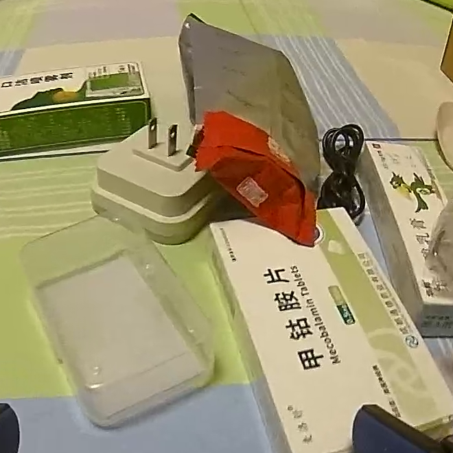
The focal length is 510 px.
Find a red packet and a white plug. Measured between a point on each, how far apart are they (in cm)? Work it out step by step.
Red packet: at (250, 163), depth ≈ 21.8 cm
White plug: at (147, 179), depth ≈ 25.2 cm
Gap in the image plane ≈ 4.7 cm
Depth gap = 25.2 - 21.8 = 3.4 cm
Distance = √(gap in the image plane² + depth gap²) = √(4.7² + 3.4²) = 5.8 cm
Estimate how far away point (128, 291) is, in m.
0.240
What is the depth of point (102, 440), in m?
0.192
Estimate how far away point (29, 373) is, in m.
0.210
